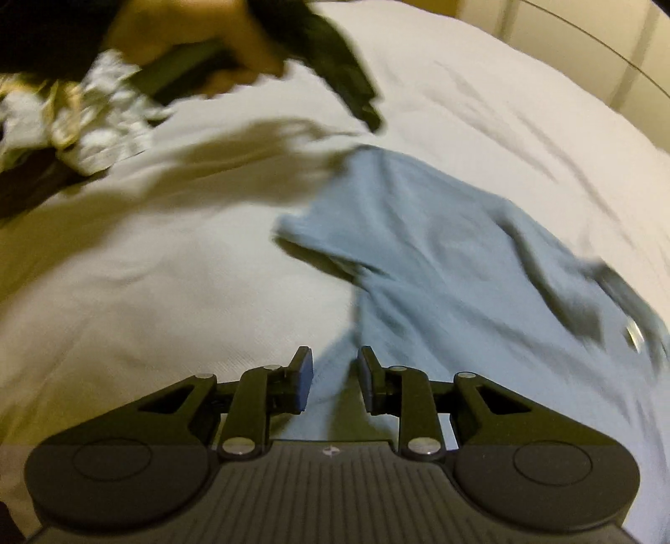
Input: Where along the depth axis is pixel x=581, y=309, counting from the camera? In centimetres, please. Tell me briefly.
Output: Depth: 22.8 cm.
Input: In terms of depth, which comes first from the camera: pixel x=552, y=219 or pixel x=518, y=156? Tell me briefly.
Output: Going with pixel x=552, y=219.
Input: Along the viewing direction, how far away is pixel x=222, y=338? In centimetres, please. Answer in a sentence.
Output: It's about 19.9 cm away.
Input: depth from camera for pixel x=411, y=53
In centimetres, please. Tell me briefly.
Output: 43.8 cm or so.
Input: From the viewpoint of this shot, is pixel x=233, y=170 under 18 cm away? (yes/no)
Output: No
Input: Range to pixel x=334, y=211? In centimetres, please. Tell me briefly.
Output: Looks like 25.8 cm.
